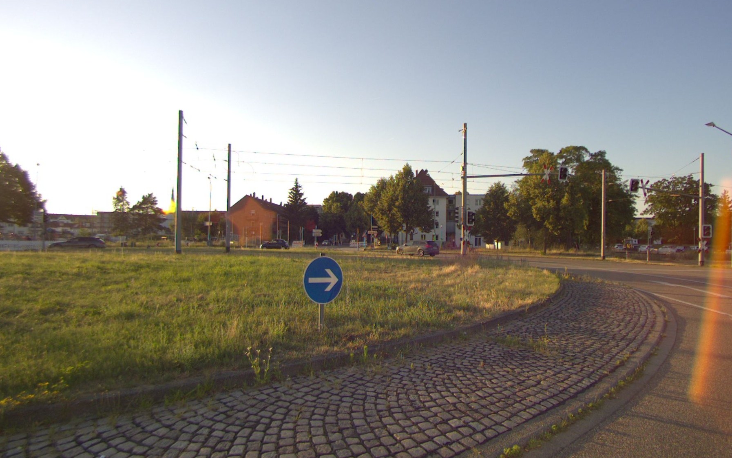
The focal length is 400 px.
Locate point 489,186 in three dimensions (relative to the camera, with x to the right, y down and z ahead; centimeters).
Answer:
(1886, -629, 6141)

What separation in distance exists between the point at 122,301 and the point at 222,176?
2759 cm

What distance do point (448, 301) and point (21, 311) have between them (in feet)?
22.1

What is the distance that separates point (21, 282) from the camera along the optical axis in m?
8.52

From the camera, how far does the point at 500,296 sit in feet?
27.2

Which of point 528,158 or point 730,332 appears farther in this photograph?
point 528,158

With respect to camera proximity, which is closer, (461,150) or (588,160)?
(461,150)

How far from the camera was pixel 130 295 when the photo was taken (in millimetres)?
7157

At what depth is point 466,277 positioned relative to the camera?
12.4 m

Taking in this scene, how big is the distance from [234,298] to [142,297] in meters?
1.40

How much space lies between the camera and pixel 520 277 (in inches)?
475

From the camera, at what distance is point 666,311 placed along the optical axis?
832 cm

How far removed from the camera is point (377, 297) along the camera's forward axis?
754 cm

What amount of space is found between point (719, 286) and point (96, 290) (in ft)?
58.8

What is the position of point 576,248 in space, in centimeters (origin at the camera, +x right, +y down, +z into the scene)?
(2688, 238, 5108)

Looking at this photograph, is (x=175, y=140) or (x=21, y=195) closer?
(x=175, y=140)

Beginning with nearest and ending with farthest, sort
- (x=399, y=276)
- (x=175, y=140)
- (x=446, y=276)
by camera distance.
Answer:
(x=399, y=276) → (x=446, y=276) → (x=175, y=140)

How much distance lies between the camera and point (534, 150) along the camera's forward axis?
52.8 metres

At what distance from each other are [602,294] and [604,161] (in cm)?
4524

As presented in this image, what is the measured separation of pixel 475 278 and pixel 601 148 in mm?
49407

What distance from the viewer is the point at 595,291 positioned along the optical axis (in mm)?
10578

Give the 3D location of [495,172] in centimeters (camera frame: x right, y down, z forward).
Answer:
(868, -365, 2693)

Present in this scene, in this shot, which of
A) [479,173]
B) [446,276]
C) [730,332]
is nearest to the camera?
[730,332]
